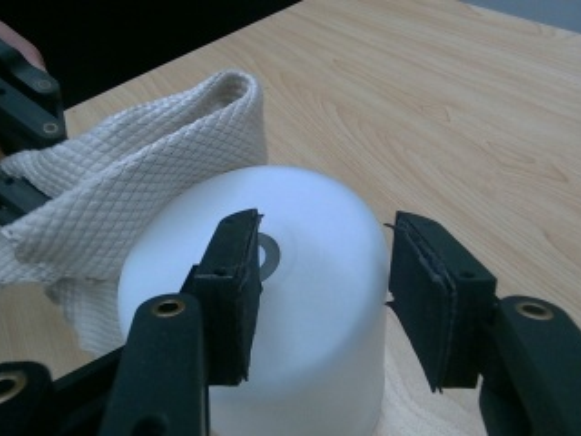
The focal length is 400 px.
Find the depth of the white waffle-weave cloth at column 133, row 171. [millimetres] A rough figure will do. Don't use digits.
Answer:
One hundred twenty-five millimetres.
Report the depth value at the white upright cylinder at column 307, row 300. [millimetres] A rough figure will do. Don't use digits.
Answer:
Eighty-eight millimetres.
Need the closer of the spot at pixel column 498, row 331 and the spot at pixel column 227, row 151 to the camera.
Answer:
The spot at pixel column 498, row 331.
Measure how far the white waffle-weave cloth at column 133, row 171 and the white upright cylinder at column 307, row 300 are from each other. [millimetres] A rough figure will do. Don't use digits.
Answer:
Seventy-three millimetres.
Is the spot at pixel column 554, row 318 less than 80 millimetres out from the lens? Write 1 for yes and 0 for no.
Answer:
1
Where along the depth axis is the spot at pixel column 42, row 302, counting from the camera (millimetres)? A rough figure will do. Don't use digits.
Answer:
Two hundred seventy-two millimetres.
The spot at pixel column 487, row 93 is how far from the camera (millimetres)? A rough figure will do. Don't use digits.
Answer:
Three hundred forty-three millimetres.
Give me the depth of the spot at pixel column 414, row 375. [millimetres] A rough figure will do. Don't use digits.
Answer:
Two hundred one millimetres.
